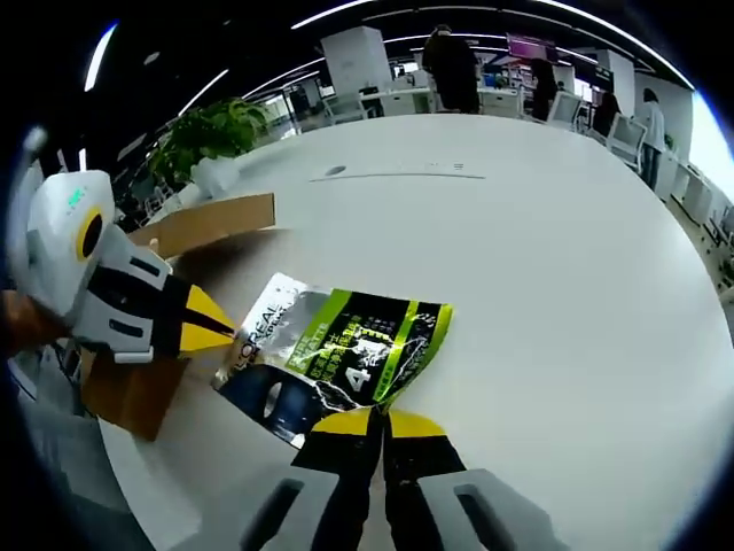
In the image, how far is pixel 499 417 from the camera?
0.110 metres

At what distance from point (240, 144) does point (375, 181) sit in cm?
50.8

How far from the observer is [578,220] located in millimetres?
195

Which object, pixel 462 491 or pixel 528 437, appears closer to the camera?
pixel 462 491

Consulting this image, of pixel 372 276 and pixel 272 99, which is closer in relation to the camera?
pixel 372 276

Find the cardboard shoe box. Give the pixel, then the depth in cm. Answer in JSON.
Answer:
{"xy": [201, 224], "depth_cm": 17.5}

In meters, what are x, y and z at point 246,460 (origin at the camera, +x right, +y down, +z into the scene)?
(-0.087, 0.110, 0.116)

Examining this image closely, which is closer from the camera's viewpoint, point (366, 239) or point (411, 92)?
point (366, 239)

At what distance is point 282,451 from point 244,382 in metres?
0.062

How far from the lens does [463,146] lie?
381 millimetres

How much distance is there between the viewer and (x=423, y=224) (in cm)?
23.2

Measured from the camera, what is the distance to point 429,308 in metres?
0.165

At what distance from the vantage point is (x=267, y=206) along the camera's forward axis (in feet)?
0.820

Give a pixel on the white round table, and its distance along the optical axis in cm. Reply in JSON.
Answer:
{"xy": [551, 264], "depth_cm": 16.7}

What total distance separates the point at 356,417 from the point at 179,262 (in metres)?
0.445

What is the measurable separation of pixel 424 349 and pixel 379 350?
2.9cm

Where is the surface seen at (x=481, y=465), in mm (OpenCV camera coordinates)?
(54, 89, 95)

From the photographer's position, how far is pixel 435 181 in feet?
0.957

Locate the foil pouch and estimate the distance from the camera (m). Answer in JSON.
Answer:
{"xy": [344, 350], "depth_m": 0.156}

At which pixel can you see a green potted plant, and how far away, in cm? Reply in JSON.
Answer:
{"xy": [213, 133], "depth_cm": 42.3}

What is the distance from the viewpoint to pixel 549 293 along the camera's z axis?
15.1cm
